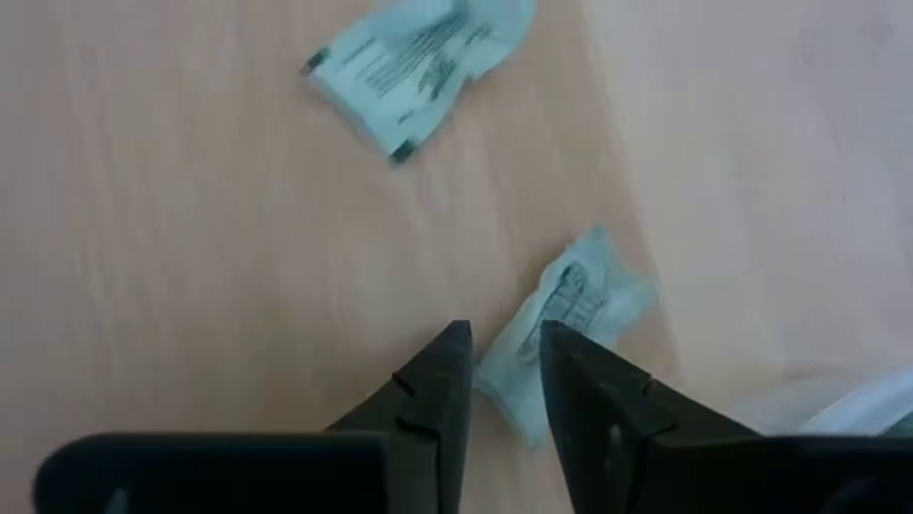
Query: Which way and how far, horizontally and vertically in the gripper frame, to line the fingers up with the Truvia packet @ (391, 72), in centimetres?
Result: 2.8 centimetres left, then 5.9 centimetres up
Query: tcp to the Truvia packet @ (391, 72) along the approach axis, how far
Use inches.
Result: 1.1 inches
